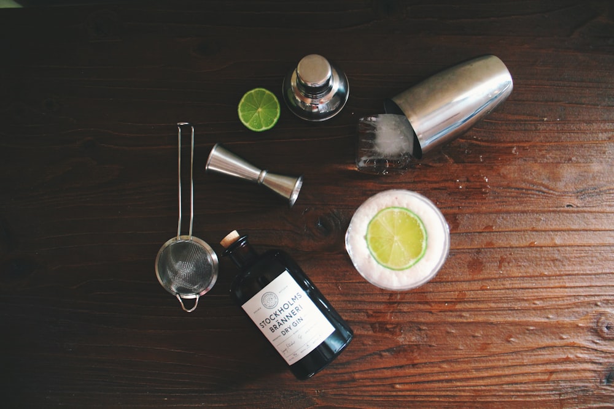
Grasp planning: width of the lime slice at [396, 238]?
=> 5.9 cm
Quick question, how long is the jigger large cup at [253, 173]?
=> 10.3 cm
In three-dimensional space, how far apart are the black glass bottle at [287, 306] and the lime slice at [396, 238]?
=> 12.8 cm
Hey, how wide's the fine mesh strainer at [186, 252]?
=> 6.1 cm
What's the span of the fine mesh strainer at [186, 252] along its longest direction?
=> 20.9 cm
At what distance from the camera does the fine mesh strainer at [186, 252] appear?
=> 57.3 cm
